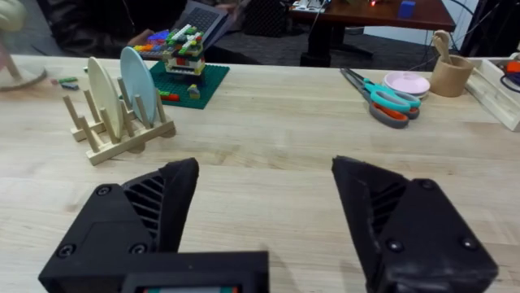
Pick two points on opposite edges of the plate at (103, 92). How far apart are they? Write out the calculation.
True size ≈ 10.9 cm
Edges: (91, 58), (120, 136)
Apparent size = sqrt((120 - 91)^2 + (136 - 58)^2) = 83 px
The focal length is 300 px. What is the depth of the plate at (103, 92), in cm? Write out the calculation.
Depth = focal length * true size / apparent size = 300 * 10.9 / 83 = 39.4 cm
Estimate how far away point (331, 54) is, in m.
2.679
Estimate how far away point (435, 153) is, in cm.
43.0
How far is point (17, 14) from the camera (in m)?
0.517
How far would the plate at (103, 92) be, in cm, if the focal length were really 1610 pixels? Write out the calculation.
Depth = focal length * true size / apparent size = 1610 * 10.9 / 83 = 211.4 cm
